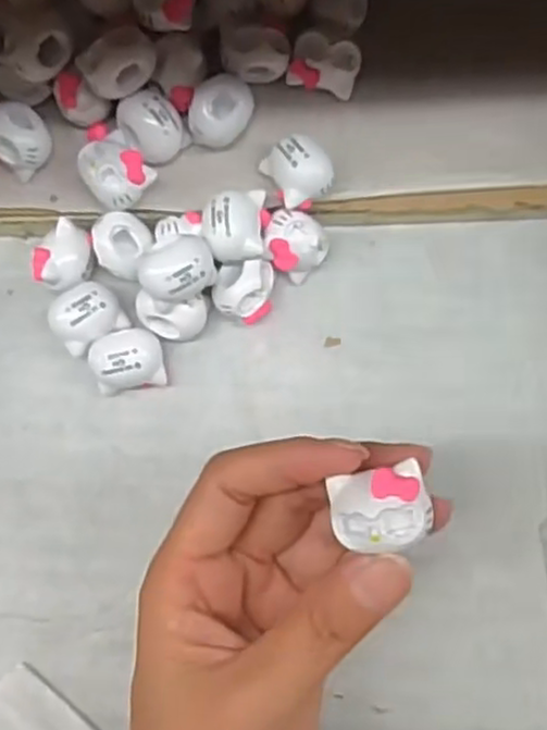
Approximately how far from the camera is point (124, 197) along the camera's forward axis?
27.5cm

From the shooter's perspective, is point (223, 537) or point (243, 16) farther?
point (243, 16)

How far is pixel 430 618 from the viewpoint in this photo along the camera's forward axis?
0.886 ft

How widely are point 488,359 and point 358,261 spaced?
61mm

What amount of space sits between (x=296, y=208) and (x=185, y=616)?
0.14 m

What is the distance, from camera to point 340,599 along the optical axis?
19.3 centimetres

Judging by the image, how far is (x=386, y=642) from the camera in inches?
10.57

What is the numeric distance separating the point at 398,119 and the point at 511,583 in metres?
0.17

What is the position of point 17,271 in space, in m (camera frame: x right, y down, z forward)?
(-0.097, -0.036, 0.302)

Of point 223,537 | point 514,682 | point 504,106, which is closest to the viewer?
point 223,537

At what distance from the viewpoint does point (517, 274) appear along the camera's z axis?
0.957ft

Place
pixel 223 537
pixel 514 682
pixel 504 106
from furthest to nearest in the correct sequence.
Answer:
1. pixel 504 106
2. pixel 514 682
3. pixel 223 537

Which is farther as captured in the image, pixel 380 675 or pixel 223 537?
pixel 380 675

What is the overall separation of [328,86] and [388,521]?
17.2 cm

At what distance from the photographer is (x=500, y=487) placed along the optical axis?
276 millimetres

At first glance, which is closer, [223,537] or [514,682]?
[223,537]

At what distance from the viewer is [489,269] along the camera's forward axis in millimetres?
293

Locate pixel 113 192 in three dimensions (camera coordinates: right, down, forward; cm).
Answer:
(-5.5, -6.0, 27.4)

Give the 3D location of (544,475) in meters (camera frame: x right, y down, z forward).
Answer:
(0.096, 0.039, 0.276)

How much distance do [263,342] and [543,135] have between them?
0.419 ft

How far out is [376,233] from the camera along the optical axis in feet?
0.99

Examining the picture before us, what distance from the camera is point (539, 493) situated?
27.5cm

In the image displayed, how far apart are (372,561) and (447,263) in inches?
5.47
